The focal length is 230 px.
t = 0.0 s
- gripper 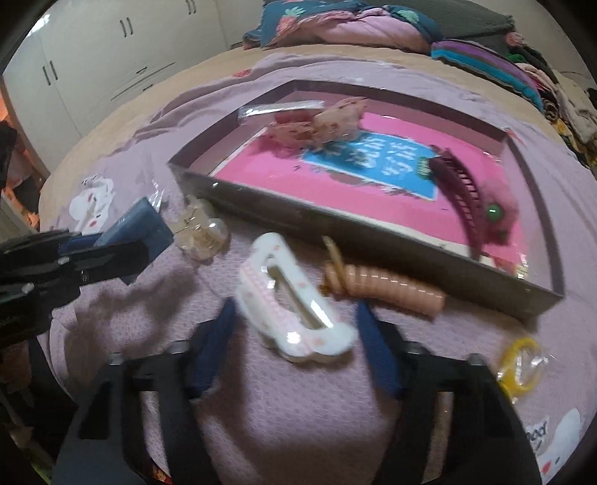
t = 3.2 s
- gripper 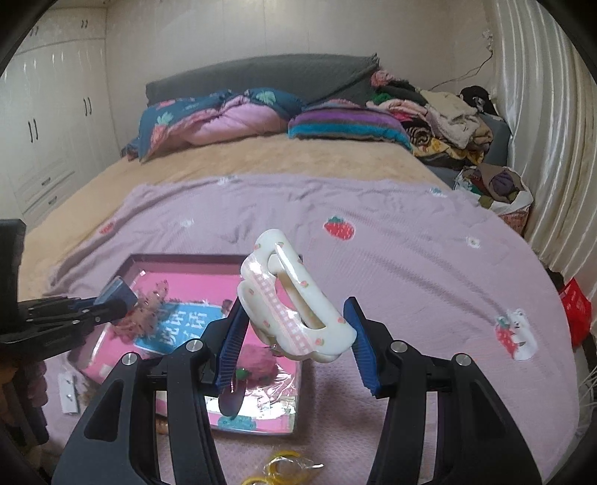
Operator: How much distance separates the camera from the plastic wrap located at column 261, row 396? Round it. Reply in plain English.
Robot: Its depth is about 19 cm.
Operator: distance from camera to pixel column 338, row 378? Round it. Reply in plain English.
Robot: 20 cm.
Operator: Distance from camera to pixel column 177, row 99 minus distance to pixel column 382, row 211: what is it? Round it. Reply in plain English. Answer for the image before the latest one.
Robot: 17 cm farther.
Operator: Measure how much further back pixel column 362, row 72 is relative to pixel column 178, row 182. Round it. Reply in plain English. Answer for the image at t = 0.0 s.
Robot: Pixel column 362, row 72 is farther by 19 cm.
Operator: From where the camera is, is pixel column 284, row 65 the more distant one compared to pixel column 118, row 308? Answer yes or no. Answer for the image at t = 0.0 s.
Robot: Yes
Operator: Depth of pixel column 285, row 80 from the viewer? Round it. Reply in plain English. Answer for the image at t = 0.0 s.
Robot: I'd say 34 cm.
